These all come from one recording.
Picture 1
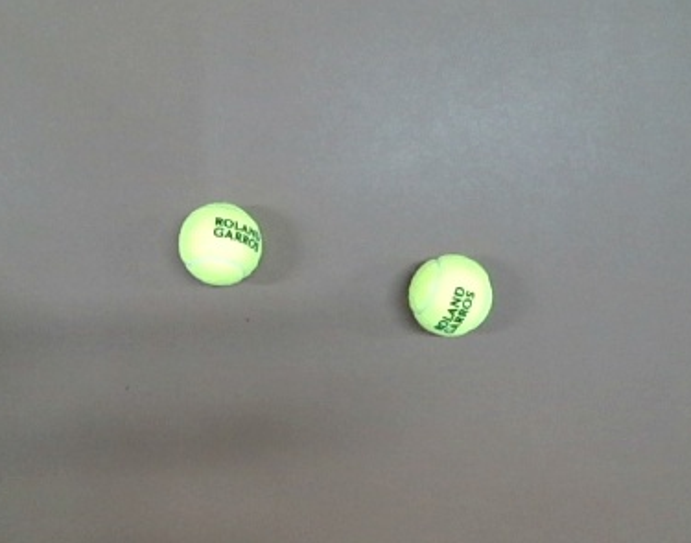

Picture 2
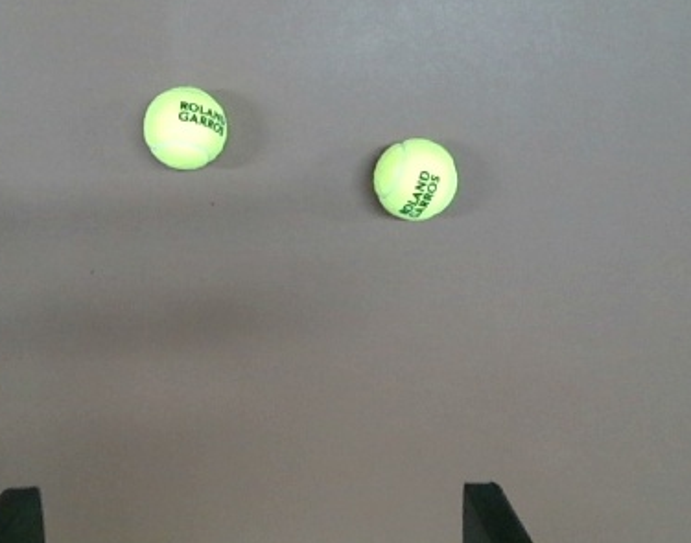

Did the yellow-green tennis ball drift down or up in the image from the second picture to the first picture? down
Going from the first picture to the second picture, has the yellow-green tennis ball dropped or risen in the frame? risen
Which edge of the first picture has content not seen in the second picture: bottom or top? top
